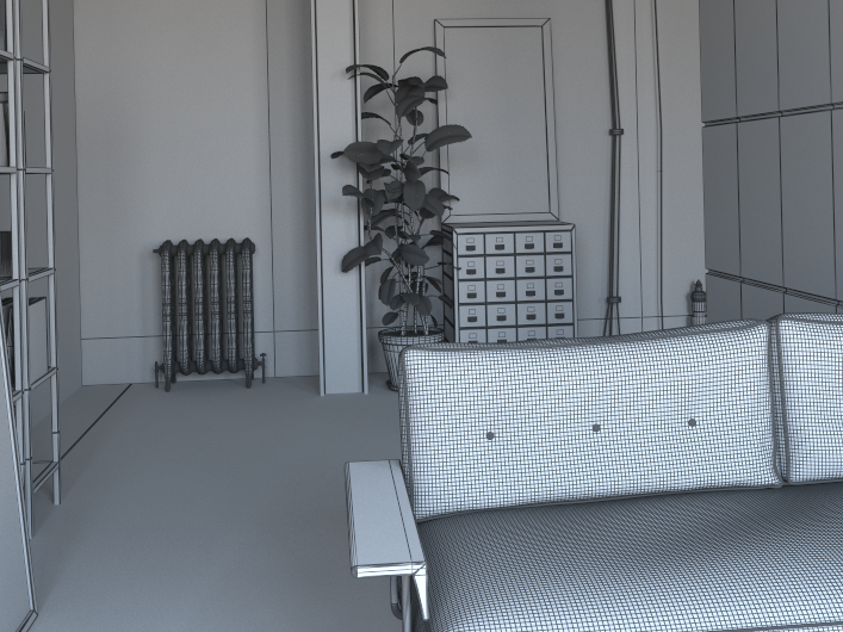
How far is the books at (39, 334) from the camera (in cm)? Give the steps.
Endpoints: (37, 296), (39, 377)
Real size ~ 32.6 cm
Size in pixels = sqrt((39 - 37)**2 + (377 - 296)**2) = 81 px
Focal length ~ 1060 px
Depth = focal length * real size / size in pixels = 1060 * 32.6 / 81 = 426.6 cm
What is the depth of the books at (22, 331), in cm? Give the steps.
Endpoints: (16, 286), (23, 387)
Real size ~ 40.7 cm
Size in pixels = sqrt((23 - 16)**2 + (387 - 286)**2) = 101 px
Depth = focal length * real size / size in pixels = 1060 * 40.7 / 101 = 427.1 cm
